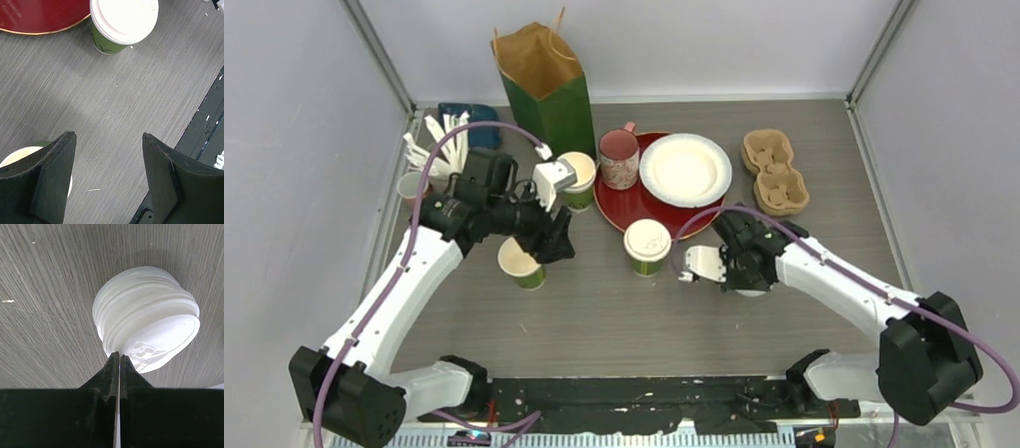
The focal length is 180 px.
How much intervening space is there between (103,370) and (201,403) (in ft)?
0.243

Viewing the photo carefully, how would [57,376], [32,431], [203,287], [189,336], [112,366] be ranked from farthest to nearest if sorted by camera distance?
1. [57,376]
2. [203,287]
3. [189,336]
4. [112,366]
5. [32,431]

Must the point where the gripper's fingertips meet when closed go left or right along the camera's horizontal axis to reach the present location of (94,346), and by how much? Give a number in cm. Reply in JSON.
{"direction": "left", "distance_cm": 2.7}

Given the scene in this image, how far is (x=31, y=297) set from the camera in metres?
0.153

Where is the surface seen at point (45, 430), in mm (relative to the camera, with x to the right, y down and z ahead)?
(-11, 16, 30)

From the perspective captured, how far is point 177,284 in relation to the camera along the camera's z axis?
5.85 inches

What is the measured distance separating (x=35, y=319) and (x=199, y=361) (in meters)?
0.272

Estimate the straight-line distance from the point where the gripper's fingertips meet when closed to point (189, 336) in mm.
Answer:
63

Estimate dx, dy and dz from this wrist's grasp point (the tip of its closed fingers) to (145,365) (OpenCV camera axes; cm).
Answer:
(2.6, 1.0, 2.1)

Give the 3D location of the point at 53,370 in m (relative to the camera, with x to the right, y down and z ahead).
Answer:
(-0.073, 0.044, 0.236)

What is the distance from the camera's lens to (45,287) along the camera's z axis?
14.9 cm

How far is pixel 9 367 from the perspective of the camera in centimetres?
21.4

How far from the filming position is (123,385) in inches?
3.20

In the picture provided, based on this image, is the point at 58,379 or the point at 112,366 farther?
the point at 58,379

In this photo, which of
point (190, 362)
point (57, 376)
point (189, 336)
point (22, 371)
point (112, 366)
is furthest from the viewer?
point (190, 362)

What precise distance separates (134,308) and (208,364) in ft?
0.892

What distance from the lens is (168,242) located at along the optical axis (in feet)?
0.461

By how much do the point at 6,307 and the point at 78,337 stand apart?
0.241 ft

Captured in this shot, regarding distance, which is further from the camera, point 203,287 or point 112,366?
point 203,287

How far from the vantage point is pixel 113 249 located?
137 mm

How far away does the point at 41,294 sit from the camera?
0.153 m

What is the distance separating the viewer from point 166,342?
0.495 feet

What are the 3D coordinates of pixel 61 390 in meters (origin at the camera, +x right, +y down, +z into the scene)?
(-0.009, 0.010, 0.035)

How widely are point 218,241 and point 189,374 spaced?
10.11 inches

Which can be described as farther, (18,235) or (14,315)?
(14,315)

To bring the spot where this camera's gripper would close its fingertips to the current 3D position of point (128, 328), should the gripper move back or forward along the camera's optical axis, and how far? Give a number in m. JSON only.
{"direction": "back", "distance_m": 0.019}

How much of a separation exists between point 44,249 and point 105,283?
52 mm
